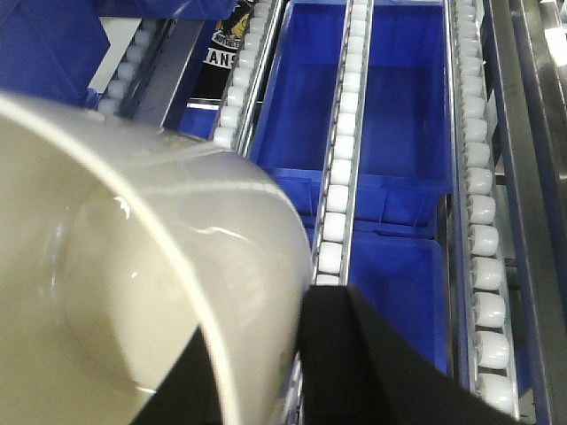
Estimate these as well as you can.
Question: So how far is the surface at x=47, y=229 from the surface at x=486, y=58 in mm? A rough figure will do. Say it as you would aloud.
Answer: Six hundred eleven millimetres.

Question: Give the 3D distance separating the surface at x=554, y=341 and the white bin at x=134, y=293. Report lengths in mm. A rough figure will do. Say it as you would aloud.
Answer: Three hundred ninety-eight millimetres.

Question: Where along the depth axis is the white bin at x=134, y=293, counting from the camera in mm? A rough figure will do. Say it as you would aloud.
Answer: One hundred fifty-five millimetres.

